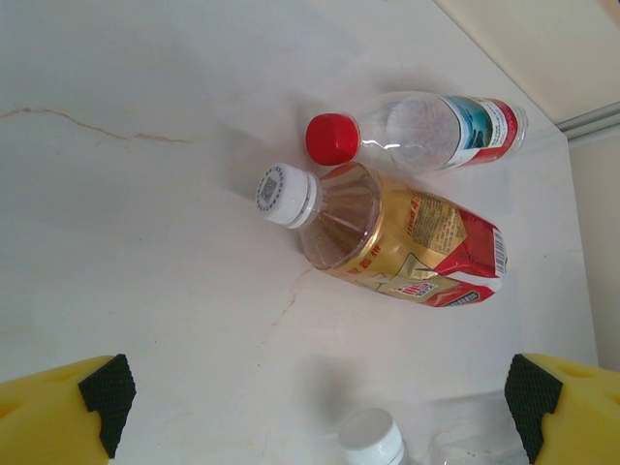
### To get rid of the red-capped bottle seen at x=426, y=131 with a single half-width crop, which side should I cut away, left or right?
right

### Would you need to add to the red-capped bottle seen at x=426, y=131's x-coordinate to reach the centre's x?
no

